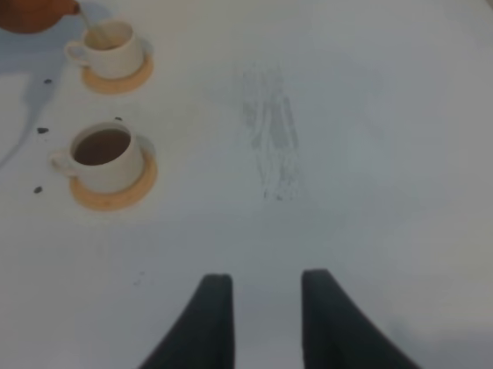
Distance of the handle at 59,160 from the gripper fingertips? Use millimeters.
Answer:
345 millimeters
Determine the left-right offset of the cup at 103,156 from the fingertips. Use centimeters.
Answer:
left by 11.3 centimeters
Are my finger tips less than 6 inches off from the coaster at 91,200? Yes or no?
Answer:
no
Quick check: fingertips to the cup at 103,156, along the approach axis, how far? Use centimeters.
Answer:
29.5 centimeters
